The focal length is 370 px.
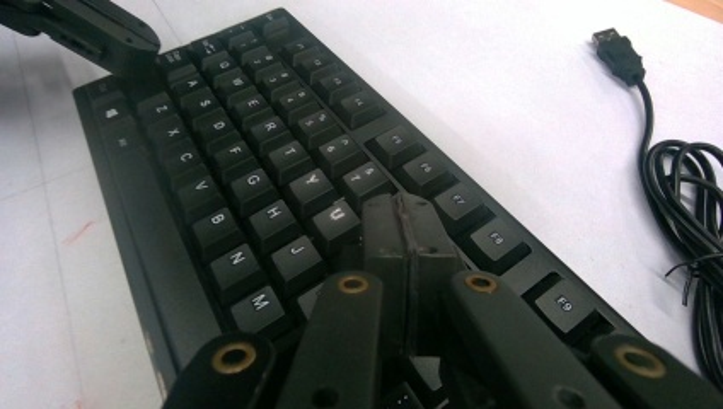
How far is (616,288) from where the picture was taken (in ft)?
0.455

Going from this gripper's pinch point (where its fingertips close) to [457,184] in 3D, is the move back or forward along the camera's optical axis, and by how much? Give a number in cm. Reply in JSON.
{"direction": "forward", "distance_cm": 2.7}

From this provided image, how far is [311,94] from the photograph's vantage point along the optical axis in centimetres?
17.5

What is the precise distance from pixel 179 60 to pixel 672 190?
0.241m

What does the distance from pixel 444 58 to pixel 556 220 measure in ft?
0.394

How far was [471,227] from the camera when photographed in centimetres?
13.1

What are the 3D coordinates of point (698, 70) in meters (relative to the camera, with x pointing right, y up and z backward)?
(0.194, 0.076, -0.212)

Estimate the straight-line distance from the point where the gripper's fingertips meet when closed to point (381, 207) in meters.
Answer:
0.015

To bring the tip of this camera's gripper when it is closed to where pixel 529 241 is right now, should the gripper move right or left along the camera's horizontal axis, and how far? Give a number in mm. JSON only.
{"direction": "right", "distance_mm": 49}

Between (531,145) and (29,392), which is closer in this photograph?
(29,392)

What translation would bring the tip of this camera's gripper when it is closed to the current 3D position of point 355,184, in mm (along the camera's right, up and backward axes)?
(-11, 14, -29)

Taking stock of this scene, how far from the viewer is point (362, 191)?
0.140 m

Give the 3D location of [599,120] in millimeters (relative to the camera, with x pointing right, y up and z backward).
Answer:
(123, 43, -190)

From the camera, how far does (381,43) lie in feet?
0.763

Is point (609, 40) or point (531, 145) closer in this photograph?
point (531, 145)

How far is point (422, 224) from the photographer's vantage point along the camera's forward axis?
88 millimetres

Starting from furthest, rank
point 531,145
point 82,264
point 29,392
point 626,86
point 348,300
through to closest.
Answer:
1. point 626,86
2. point 531,145
3. point 82,264
4. point 29,392
5. point 348,300

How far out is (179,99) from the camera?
179 millimetres

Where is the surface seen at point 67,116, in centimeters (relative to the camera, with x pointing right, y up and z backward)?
(-16.0, 4.8, -20.1)

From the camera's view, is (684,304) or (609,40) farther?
(609,40)

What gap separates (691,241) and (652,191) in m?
0.025

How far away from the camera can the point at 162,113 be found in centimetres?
17.3

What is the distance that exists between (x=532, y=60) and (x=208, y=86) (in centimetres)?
18.5

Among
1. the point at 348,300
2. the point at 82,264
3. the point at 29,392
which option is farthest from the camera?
the point at 82,264

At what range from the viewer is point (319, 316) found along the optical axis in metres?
0.062

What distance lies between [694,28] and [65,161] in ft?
1.231

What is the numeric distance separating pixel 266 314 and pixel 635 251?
0.471ft
